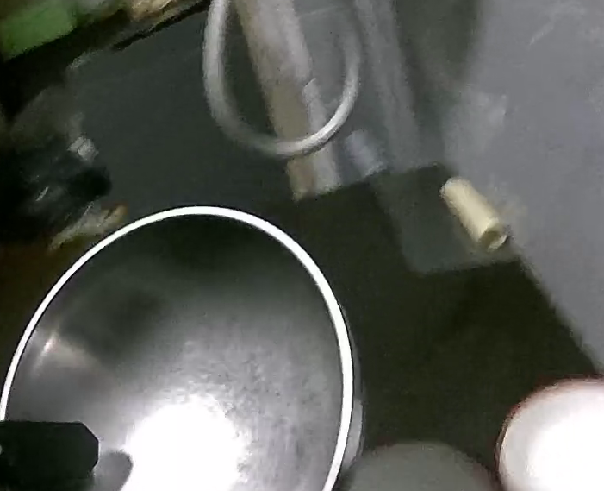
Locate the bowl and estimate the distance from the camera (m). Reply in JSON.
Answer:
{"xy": [186, 378], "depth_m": 0.186}

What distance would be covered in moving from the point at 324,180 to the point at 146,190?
0.51 meters

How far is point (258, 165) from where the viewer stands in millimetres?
1295

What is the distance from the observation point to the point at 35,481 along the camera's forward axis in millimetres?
160

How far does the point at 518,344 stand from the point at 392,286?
11.5cm

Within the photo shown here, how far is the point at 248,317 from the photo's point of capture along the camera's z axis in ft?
0.59

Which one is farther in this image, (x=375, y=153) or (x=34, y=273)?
(x=34, y=273)

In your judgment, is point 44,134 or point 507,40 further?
point 44,134

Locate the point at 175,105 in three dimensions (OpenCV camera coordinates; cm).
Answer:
(-24.3, -27.8, 121.7)

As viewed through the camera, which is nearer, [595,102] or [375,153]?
[595,102]

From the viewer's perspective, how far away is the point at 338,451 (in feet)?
0.45

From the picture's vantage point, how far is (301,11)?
2.626 feet

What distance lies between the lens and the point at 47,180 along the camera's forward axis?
1.75 meters

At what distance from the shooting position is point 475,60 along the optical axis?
447 millimetres

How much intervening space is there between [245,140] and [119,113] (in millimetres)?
557

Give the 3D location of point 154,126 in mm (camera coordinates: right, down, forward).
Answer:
(-286, -241, 1231)

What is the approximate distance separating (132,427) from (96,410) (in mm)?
14

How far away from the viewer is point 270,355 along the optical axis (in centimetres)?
17.1
